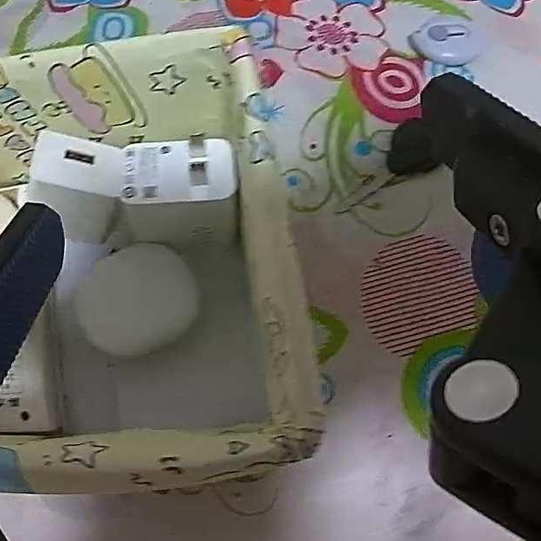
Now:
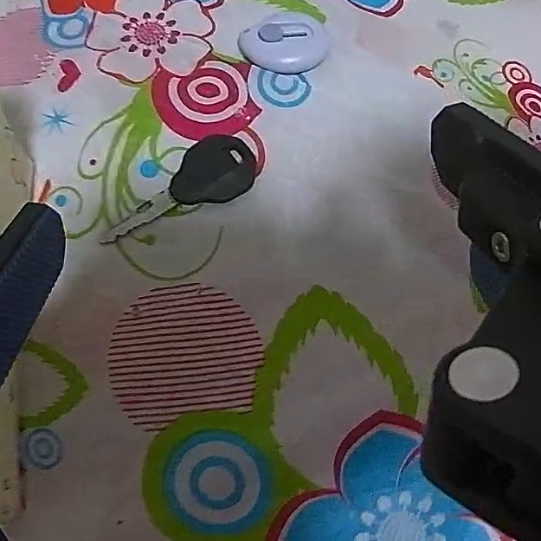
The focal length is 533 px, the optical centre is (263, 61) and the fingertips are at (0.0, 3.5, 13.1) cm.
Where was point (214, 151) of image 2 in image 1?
[415, 131]
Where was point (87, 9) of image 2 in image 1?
[267, 13]
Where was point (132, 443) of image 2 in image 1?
[388, 371]
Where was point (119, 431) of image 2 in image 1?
[377, 363]
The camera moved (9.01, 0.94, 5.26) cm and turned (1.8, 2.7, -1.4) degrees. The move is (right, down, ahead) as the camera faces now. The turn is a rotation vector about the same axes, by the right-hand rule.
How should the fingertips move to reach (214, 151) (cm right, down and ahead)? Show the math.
Match in image 1: (415, 131)
Lens distortion: small
With the camera's turn undone = (415, 131) rotated by (-1.8, -2.7, 1.4) degrees = (387, 151)
Shift in x = 387 - 214 = 173 px
Pixels from centre = 387 - 263 = 124 px
Depth = (focal length * move right - pixels from centre * move ahead) / shift = (533 * 9.01 - 124 * 5.26) / 173 = (4802.33 - 652.24) / 173 = 4150.09 / 173 = 24.0 cm
Right of the camera = (x - centre x) * depth / focal length = (214 - 263) * 24.0 / 533 = -2.2 cm
Down from the camera = (y - centre y) * depth / focal length = (151 - 61) * 24.0 / 533 = 4.1 cm
From the fingertips = (right, down, depth) - fingertips = (-2.2, 4.1, 24.0) - (0.0, 3.5, 13.1) = (-2.2, 0.6, 10.9) cm
Between the fingers? no
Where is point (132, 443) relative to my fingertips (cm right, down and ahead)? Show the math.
Match in image 1: (388, 371)
Lens distortion: too large to triangulate
Depth ~ 14.9 cm
Right of the camera ~ -4.6 cm
Down from the camera ~ 13.5 cm
From the fingertips = (right, down, depth) - fingertips = (-4.6, 13.5, 14.9) - (0.0, 3.5, 13.1) = (-4.6, 10.0, 1.8) cm
Between the fingers? no
